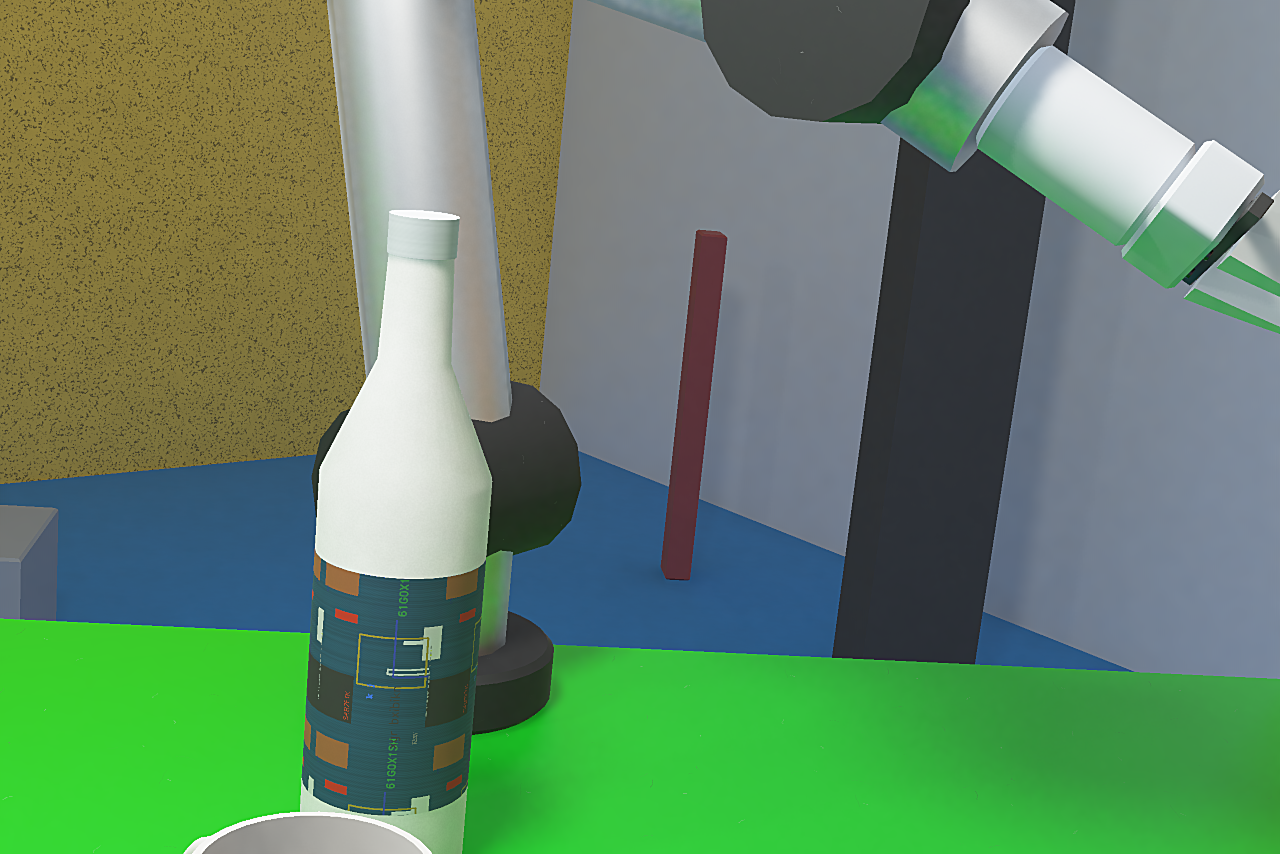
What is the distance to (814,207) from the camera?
3630 millimetres

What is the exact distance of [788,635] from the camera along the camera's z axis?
311.2 centimetres

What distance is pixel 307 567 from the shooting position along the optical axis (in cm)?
321.8

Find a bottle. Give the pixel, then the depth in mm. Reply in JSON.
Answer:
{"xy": [400, 567], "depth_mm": 721}

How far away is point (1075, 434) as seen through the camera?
3166mm

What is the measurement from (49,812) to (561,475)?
1.068 ft

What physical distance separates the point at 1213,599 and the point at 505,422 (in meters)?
2.32

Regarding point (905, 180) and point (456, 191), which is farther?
point (905, 180)

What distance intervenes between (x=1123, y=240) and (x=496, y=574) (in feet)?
1.36

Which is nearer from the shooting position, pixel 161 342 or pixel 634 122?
pixel 161 342

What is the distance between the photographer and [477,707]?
929 mm

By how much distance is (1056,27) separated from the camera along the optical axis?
0.70 meters

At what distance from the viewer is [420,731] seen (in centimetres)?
74.2

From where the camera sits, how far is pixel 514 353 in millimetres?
4341

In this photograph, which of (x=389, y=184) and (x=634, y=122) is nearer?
(x=389, y=184)

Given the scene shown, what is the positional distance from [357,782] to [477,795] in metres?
0.13

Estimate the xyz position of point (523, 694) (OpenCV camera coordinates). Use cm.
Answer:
(-6.5, 15.0, 94.9)

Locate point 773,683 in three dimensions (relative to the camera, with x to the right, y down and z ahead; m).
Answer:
(0.083, 0.160, 1.058)
